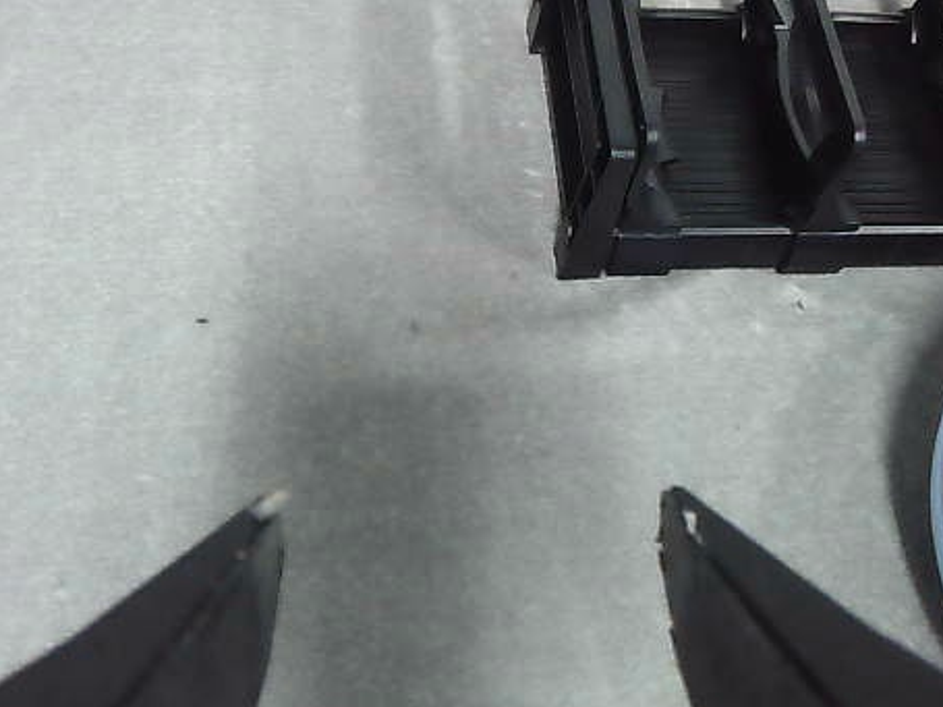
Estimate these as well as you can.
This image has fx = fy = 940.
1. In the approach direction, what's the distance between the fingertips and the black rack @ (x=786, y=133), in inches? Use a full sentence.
Along the gripper's pointing direction, the black rack @ (x=786, y=133) lies ahead of the fingertips by 10.1 in.
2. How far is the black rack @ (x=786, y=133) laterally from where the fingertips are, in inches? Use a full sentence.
Lining my fingers up with the black rack @ (x=786, y=133) takes a sideways move of 4.7 in right.
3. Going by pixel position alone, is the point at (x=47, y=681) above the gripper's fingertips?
No.
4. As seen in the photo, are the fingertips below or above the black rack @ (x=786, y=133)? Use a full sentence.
In the photo, the fingertips are below the black rack @ (x=786, y=133).
